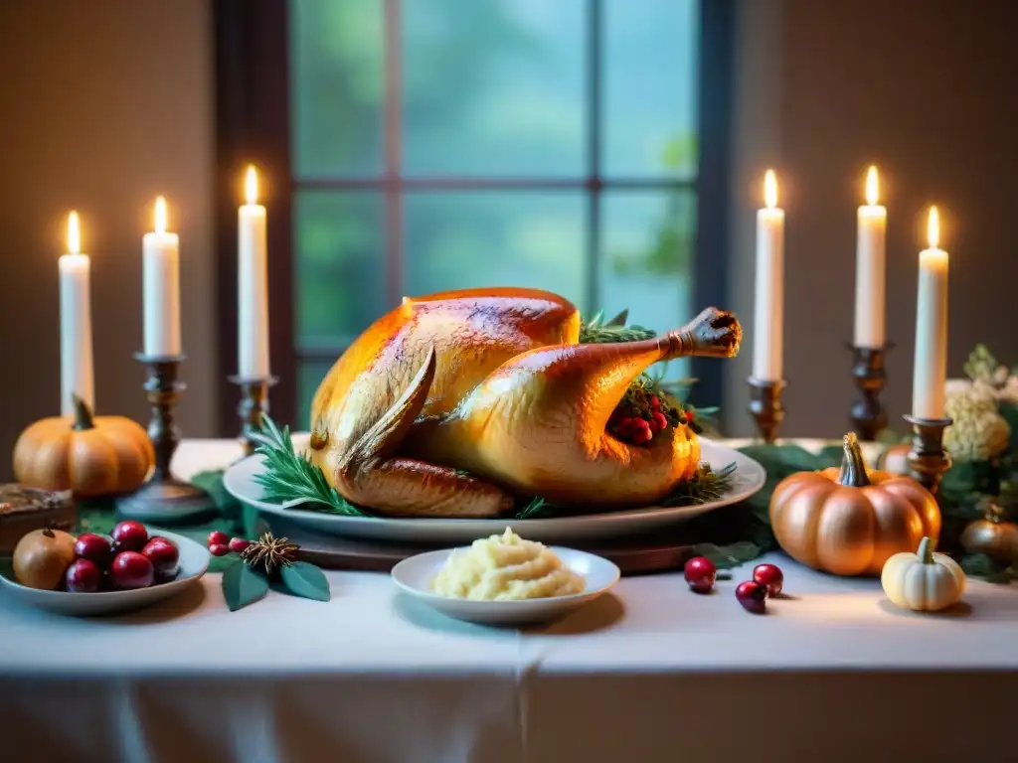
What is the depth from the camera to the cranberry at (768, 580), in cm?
103.4
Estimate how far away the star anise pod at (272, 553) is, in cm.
108.6
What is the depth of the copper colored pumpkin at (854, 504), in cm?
109.9
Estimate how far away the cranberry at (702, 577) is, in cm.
105.6
